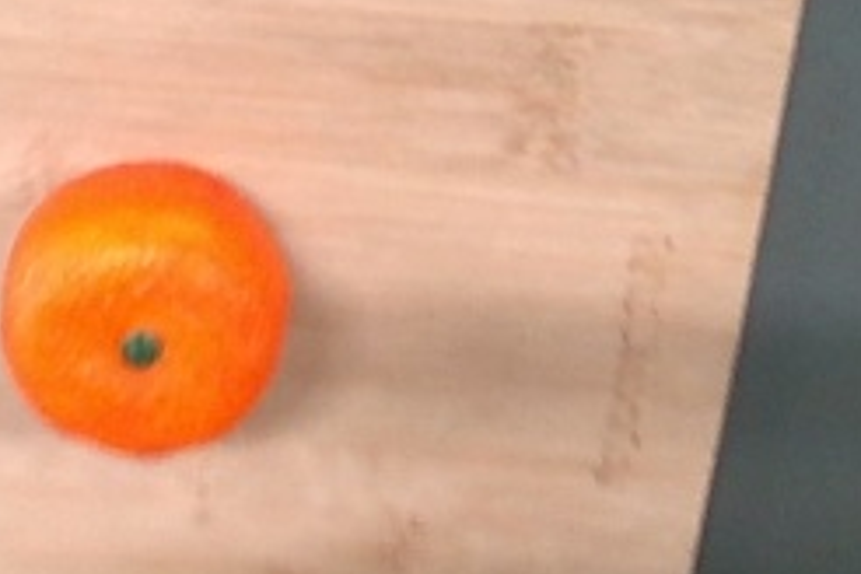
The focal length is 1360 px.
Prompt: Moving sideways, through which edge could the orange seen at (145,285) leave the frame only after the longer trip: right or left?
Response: right

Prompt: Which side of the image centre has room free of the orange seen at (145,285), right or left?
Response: right

